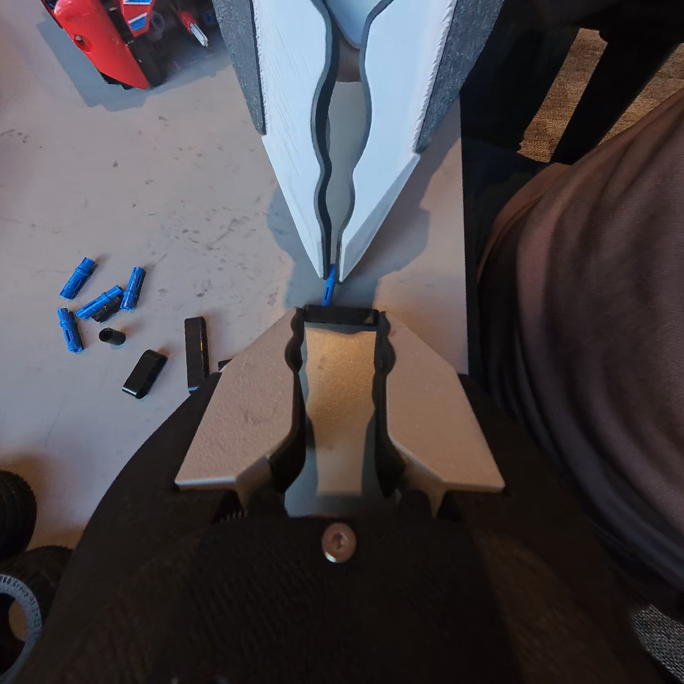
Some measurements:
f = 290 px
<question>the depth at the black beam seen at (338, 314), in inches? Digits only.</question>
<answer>5.8</answer>
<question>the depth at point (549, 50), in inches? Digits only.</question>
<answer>24.0</answer>
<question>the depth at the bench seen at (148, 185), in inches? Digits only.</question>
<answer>6.7</answer>
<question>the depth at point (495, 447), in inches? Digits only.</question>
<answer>2.8</answer>
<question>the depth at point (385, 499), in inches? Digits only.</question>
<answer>5.3</answer>
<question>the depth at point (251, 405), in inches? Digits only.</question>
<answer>3.2</answer>
